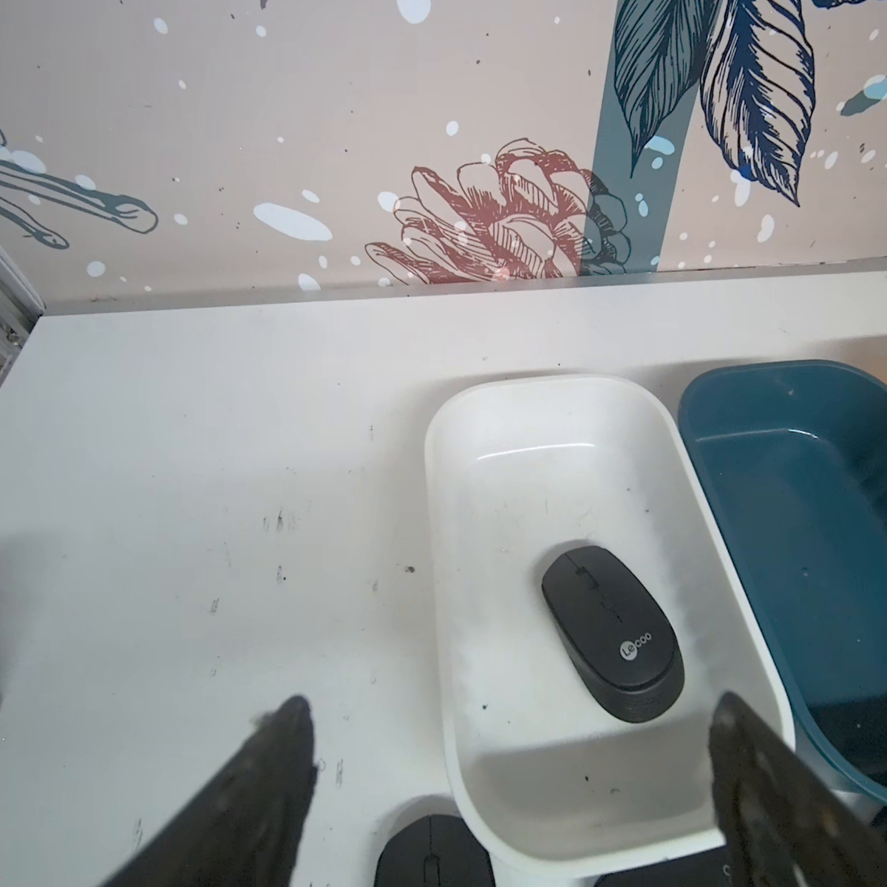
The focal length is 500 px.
**Question:** Sliding the black mouse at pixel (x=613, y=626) straight sideways out of the frame, which way is the longer trip, right or left?
**Answer:** Left.

**Question:** If this photo were cropped to just its left half, would most of the black mouse survive the crop?
**Answer:** No.

